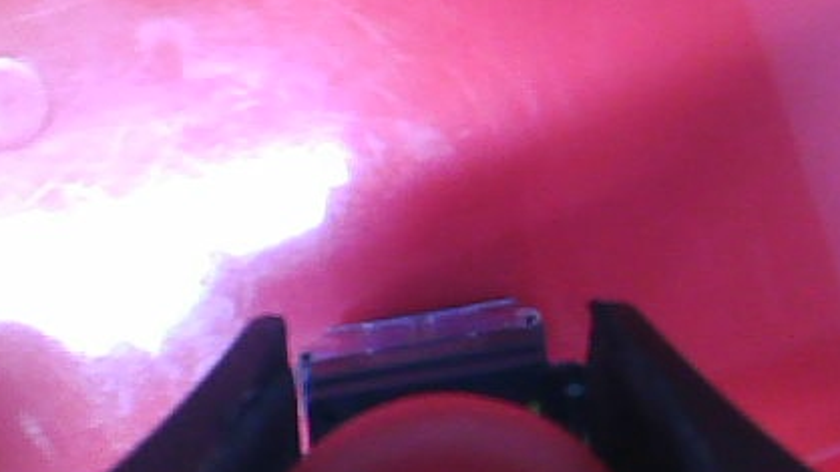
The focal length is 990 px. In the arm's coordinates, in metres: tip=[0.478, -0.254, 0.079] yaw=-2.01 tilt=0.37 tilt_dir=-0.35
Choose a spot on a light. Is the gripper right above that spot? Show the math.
Light: at (103, 272)
Where the gripper would land: (459, 390)
Error right in the picture ≈ -0.062 m
Error up in the picture ≈ 0.007 m
Picture right, in the arm's axes = (cos(yaw), sin(yaw)) = (cos(-2.01), sin(-2.01)) = (-0.425, -0.905)
Picture up, in the arm's axes = (-sin(yaw), cos(yaw)) = (0.905, -0.425)
Move = error right × picture right + error up × picture up = -0.062 × (-0.425, -0.905) + 0.007 × (0.905, -0.425) = (0.033, 0.053) m
New position = tip + move = (0.478, -0.254) + (0.033, 0.053) = (0.511, -0.201) m
Length of the move = √(0.033² + 0.053²) = 0.062 m
Lined up (within 0.02 m)? 0.062 ≥ 0.02, so no
